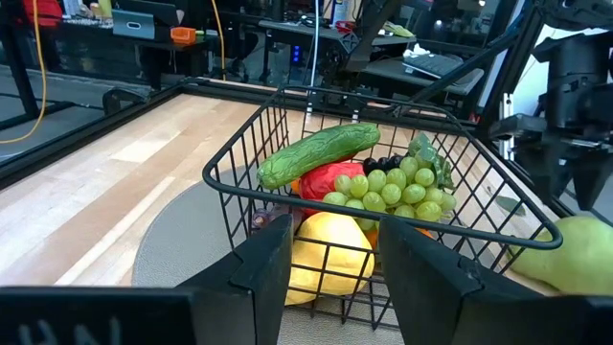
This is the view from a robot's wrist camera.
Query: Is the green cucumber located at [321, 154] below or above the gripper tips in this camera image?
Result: above
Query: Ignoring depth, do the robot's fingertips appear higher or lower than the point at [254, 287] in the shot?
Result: higher
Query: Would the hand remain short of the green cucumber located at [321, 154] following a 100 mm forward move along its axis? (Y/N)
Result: Y
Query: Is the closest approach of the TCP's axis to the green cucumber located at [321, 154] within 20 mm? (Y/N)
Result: N
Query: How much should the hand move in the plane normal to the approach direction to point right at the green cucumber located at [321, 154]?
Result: right 2 mm and down 37 mm
